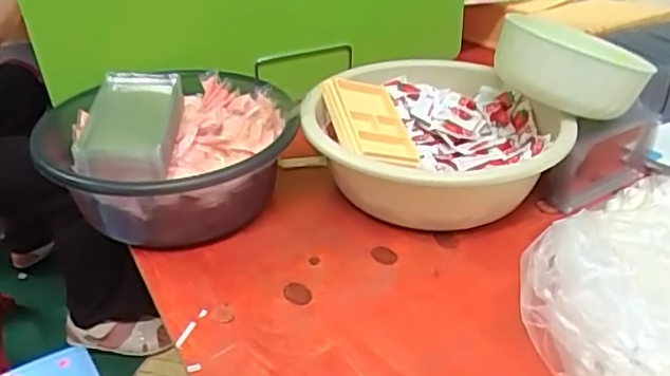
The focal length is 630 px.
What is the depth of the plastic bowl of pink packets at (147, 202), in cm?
68.5
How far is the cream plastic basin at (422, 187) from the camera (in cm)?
69.7
